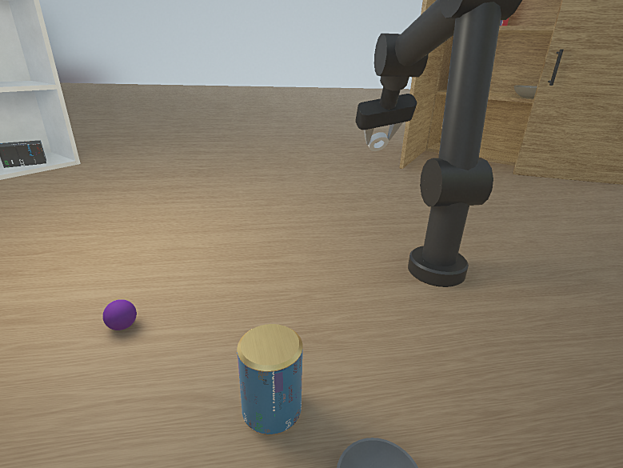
the can seen at 270,378/the ball seen at 119,314 closer to camera - The can
camera range gap the surface at 452,25 over the surface at 289,411 - 216 mm
straight-line distance the can seen at 270,378 to the ball seen at 119,314 - 306 mm
nearest pick (the surface at 388,99, the surface at 13,330) - The surface at 13,330
line length the surface at 513,25 to the surface at 388,99 - 1015 mm
nearer the camera, the surface at 223,314 or the surface at 513,25 - The surface at 223,314
estimated depth of the surface at 392,201 - 1139 mm
